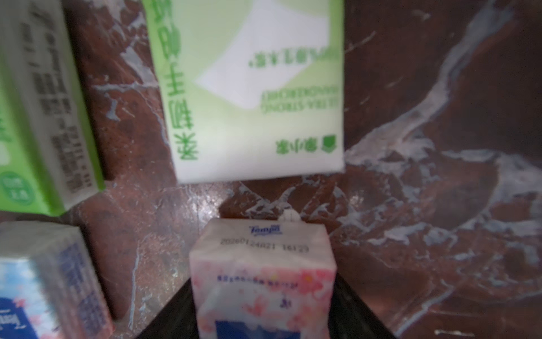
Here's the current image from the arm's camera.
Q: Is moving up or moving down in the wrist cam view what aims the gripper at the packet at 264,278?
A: up
